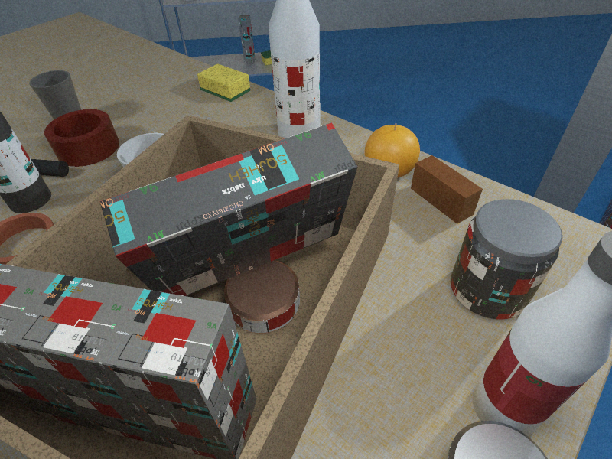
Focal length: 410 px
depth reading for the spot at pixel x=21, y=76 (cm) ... 95.2
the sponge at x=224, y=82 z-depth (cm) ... 82.1
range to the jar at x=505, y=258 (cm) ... 40.3
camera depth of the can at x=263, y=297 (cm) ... 45.5
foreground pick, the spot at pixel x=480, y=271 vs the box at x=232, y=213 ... box at x=232, y=213
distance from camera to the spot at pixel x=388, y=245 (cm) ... 55.4
